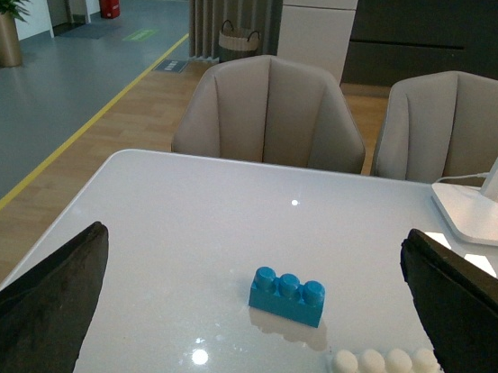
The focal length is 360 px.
Q1. Along the approach direction, how far is the blue brick located at 287,296 past the fingertips, in meters? Roughly is fine. Number only.
A1. 0.23

Q2. My camera shows the blue brick located at 287,296; should I move up or down in this frame to point straight at it?
A2. down

Q3. gripper has to go right for the blue brick located at 287,296? (Y/N)
A3. Y

